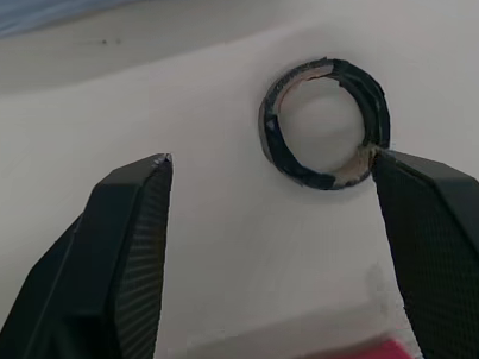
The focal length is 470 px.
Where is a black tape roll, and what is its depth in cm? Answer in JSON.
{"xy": [355, 81], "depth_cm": 14.7}
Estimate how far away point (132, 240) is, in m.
0.07
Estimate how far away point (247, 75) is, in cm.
14.7
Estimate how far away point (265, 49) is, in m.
0.15
